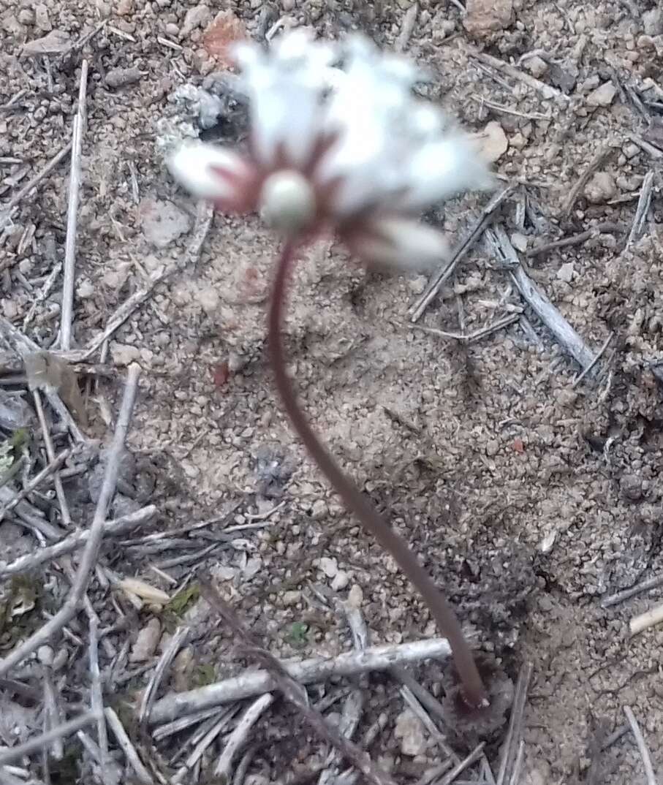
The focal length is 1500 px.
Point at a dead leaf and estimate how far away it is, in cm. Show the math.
Location: (55, 381)
Edge pixels: (30, 354), (87, 424)
Apparent size = √((87 - 30)² + (424 - 354)²) = 90 px
Physical size ≈ 1.2 cm
Depth = focal length × physical size / apparent size = 1500 × 1.2 / 90 = 20.0 cm
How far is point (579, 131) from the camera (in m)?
0.213
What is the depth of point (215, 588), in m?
0.190
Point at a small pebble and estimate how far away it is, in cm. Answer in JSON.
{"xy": [409, 734], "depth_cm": 18.4}
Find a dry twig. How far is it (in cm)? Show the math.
Location: (298, 674)
Edge pixels: (152, 709), (446, 643)
Apparent size = √((446 - 152)² + (709 - 643)²) = 301 px
Physical size ≈ 3.7 cm
Depth = focal length × physical size / apparent size = 1500 × 3.7 / 301 = 18.4 cm
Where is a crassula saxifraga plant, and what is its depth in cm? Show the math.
Location: (342, 191)
Edge pixels: (309, 35), (469, 704)
Apparent size = √((469 - 309)² + (704 - 35)²) = 688 px
Physical size ≈ 6.2 cm
Depth = focal length × physical size / apparent size = 1500 × 6.2 / 688 = 13.5 cm
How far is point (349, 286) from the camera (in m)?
0.203
